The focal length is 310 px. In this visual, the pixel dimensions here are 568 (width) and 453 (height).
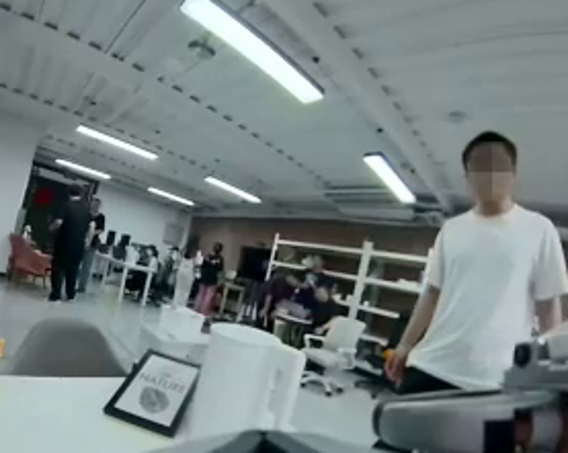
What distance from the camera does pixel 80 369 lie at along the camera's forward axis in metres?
0.849

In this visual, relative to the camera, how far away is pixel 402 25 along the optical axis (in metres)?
1.875

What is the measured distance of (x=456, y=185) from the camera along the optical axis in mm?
3808

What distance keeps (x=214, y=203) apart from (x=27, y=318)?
381.8 cm

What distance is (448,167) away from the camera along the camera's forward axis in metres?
3.436

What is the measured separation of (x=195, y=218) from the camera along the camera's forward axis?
6.014 metres

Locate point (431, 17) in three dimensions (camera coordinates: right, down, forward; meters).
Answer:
(0.935, -1.333, 1.742)

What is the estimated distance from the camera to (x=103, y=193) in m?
4.752

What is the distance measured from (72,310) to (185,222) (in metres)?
2.584

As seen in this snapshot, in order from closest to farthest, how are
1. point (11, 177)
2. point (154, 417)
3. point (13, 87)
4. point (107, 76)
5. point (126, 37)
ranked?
point (154, 417) → point (126, 37) → point (107, 76) → point (13, 87) → point (11, 177)

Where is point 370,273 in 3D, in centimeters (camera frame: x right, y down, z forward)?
(128.9, 68.0, 452.6)

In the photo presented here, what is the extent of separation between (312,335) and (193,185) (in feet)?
10.478

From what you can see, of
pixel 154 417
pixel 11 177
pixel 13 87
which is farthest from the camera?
pixel 11 177

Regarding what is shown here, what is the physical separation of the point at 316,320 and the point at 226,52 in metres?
3.175

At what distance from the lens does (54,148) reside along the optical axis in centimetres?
450.7

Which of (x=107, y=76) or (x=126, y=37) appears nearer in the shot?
(x=126, y=37)

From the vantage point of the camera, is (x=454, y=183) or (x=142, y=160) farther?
(x=142, y=160)

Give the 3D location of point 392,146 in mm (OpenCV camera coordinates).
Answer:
(1227, -920, 3478)

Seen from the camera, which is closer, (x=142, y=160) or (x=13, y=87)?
(x=13, y=87)

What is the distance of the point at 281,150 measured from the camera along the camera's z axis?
14.136ft

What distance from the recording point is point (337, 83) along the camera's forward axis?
267.5 centimetres

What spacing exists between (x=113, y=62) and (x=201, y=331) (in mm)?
2791

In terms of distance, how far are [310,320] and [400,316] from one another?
3.847 ft
